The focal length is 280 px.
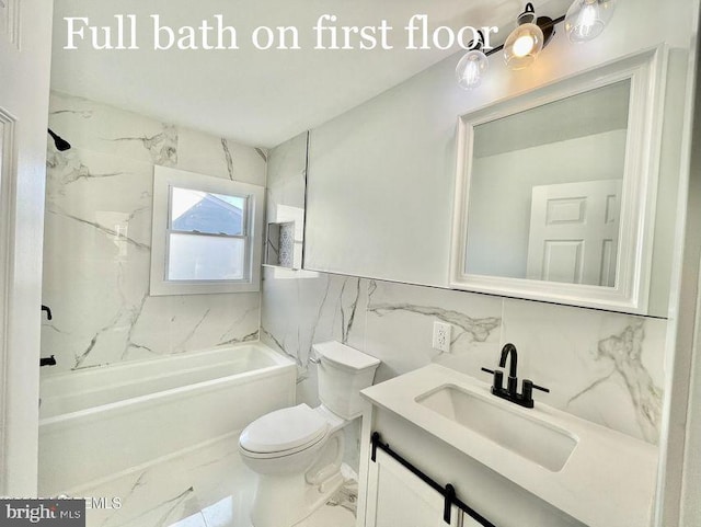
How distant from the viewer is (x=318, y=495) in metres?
1.69

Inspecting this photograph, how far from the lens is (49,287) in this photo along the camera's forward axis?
1867mm

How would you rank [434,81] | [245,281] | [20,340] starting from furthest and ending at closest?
[245,281] > [434,81] > [20,340]

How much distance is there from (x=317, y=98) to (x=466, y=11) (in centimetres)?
93

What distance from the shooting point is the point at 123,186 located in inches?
83.5

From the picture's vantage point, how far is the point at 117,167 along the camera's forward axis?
2.09 meters

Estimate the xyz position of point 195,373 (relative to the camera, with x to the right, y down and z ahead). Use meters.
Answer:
(-1.35, 0.95, 2.42)

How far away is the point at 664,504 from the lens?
0.33 metres

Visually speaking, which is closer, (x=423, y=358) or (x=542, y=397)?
(x=542, y=397)

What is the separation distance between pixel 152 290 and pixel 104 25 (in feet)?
5.65

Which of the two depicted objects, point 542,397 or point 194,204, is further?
point 194,204

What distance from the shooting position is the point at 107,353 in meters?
2.12

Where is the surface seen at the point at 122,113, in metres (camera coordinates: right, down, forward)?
(-1.70, -1.12, 2.07)

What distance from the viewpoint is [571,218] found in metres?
1.01

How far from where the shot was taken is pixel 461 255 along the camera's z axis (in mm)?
1241

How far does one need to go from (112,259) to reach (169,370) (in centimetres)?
100

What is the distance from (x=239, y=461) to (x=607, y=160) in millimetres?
2604

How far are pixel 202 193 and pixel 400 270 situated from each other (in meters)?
2.02

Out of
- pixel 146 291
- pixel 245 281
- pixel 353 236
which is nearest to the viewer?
pixel 353 236

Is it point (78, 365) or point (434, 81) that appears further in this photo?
point (78, 365)

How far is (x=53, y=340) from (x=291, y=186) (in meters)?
2.00

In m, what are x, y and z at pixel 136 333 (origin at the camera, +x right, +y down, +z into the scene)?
(-1.71, 0.56, 2.22)

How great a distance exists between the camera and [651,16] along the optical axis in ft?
2.66
